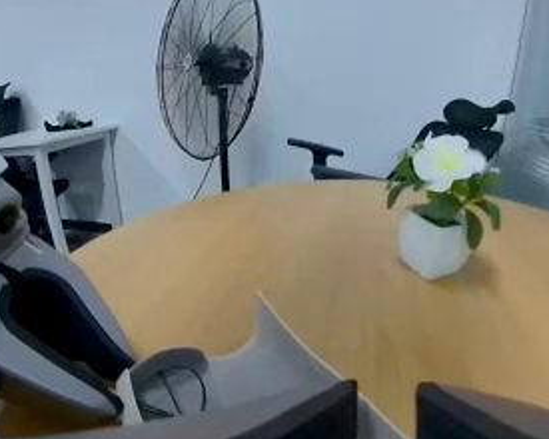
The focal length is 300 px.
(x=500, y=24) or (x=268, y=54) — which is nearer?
(x=500, y=24)

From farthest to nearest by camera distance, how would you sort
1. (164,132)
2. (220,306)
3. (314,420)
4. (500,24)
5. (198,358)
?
(164,132) → (500,24) → (220,306) → (198,358) → (314,420)

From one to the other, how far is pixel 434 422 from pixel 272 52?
172.5 cm

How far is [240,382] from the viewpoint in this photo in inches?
7.46

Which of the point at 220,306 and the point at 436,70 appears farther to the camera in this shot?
the point at 436,70

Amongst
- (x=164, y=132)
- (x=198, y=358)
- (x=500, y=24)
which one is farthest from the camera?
(x=164, y=132)

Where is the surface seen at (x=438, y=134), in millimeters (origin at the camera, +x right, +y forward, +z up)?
(674, 1132, 382)

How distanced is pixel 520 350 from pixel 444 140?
0.682ft

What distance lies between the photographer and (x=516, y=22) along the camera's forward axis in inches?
36.96

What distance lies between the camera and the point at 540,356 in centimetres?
16.5

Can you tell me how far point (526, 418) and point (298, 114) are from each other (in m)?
1.632

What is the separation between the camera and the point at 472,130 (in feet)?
3.081

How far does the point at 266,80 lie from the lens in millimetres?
1581

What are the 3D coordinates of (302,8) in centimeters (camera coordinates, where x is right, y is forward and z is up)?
(6.8, 139.7, 106.4)

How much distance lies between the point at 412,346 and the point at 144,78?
2050 mm

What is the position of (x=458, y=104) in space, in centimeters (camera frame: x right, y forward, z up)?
(73.6, 106.2, 51.1)

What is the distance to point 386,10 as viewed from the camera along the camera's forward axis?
1.228 m

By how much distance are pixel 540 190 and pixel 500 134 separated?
27.5 centimetres

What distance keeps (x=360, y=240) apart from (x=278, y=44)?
1455 mm

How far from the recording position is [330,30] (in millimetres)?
1373

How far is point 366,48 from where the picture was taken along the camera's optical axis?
132.4cm

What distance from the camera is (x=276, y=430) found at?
0.212ft

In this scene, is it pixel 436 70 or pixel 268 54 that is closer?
pixel 436 70
